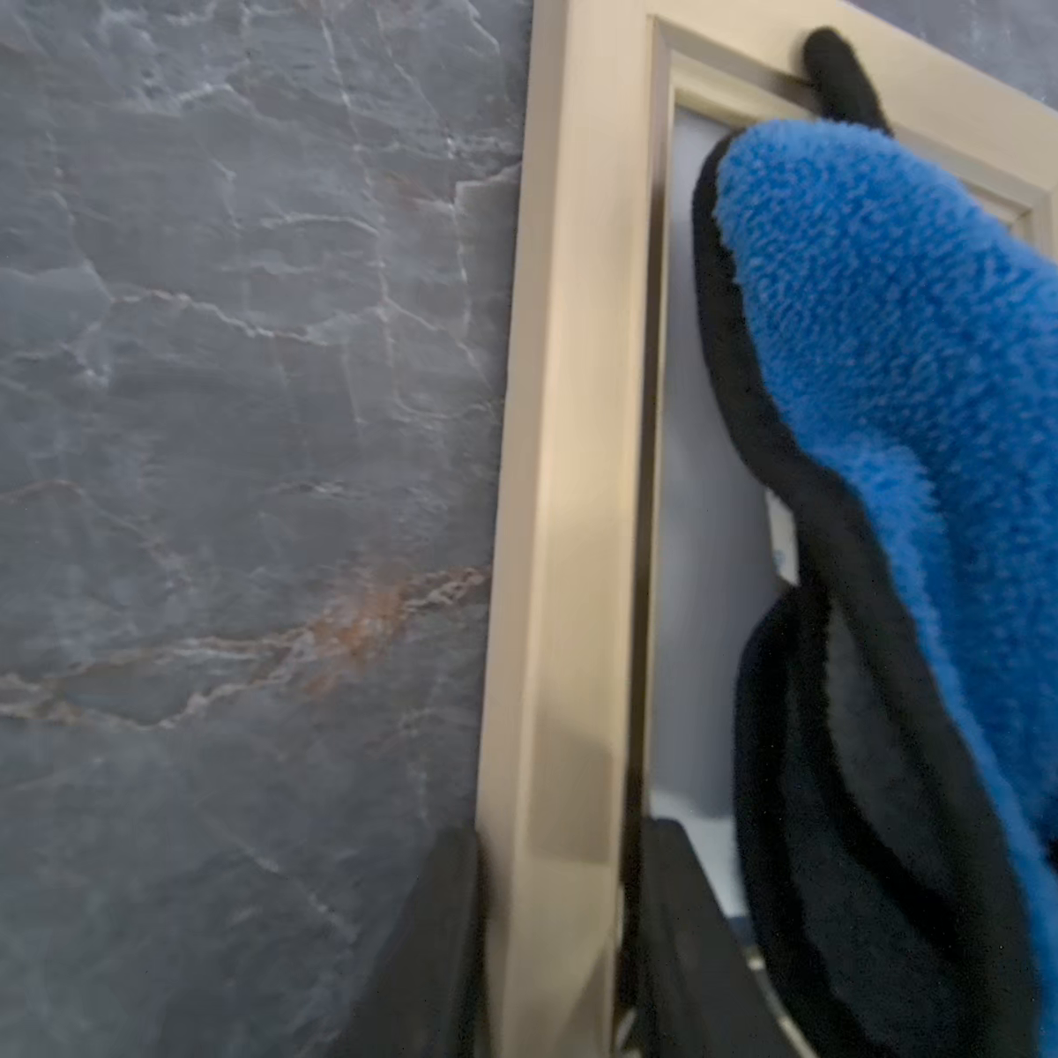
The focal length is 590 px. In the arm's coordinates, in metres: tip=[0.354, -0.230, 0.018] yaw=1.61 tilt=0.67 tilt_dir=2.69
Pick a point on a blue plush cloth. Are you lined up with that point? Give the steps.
Blue plush cloth: at (1053, 443)
Where the gripper would land if lowered straight down: (536, 856)
Error right in the picture ~ 0.047 m
Error up in the picture ~ 0.055 m
Picture right, in the arm's axes = (cos(yaw), sin(yaw)) = (cos(1.61), sin(1.61)) = (-0.039, 0.999)
Picture up, in the arm's axes = (-sin(yaw), cos(yaw)) = (-0.999, -0.039)
Move = error right * picture right + error up * picture up = 0.047 * (-0.039, 0.999) + 0.055 * (-0.999, -0.039) = (-0.057, 0.045) m
Goal = tip + move = (0.354, -0.230) + (-0.057, 0.045) = (0.297, -0.185) m
Length of the move = sqrt((-0.057)**2 + 0.045**2) = 0.073 m
Lined up (within 0.02 m)? 0.073 >= 0.02, so no
